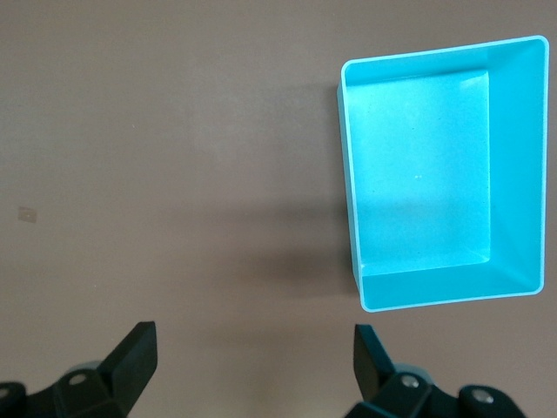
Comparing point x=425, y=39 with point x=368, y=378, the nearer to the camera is point x=368, y=378.
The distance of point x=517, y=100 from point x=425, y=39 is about 5.9 inches.
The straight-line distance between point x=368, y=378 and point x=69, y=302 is 23.4 inches.
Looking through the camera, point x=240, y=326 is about 22.1 inches away.
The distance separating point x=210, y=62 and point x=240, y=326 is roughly 16.5 inches.
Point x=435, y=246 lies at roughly 20.9 inches from the camera.
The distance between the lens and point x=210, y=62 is 19.3 inches.
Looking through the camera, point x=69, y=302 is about 22.1 inches away.
